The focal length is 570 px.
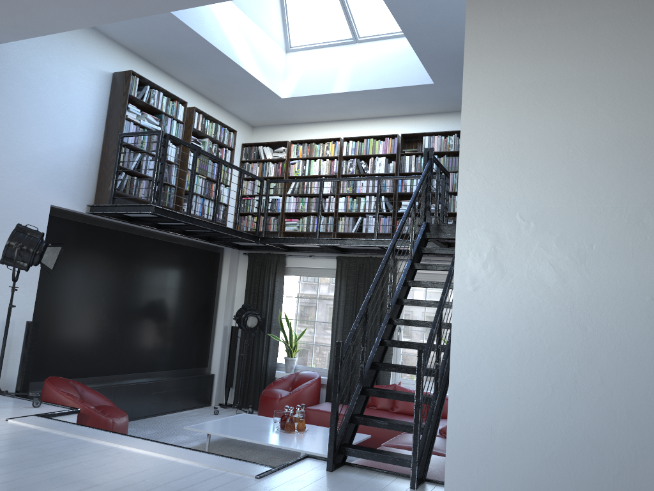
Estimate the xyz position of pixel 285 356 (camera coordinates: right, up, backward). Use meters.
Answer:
(-0.64, -2.06, -8.72)

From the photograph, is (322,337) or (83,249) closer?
(83,249)

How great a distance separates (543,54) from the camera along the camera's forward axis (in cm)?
313

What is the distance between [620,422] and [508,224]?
109cm

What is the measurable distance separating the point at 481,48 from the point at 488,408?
6.58 ft

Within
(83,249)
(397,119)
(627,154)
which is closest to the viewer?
(627,154)

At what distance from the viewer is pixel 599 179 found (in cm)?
290

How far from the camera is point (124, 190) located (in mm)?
6628

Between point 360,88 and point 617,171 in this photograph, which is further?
point 360,88

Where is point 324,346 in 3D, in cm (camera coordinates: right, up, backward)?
(-3, -184, -846)

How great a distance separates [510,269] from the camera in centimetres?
301

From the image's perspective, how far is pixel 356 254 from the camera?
8.36 m

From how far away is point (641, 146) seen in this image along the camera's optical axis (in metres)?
2.85

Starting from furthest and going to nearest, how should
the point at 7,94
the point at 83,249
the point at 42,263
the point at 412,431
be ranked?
the point at 83,249
the point at 7,94
the point at 42,263
the point at 412,431

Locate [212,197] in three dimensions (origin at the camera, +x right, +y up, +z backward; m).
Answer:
(-1.64, 0.36, -8.13)

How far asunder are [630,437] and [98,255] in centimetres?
583

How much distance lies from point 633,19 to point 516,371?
1.94 m

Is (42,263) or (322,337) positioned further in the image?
(322,337)

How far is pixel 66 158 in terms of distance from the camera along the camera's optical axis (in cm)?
616

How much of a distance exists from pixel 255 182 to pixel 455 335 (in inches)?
251

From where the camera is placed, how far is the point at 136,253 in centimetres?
729

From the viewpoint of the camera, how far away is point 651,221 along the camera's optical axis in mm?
2772

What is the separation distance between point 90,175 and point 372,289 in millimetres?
3845
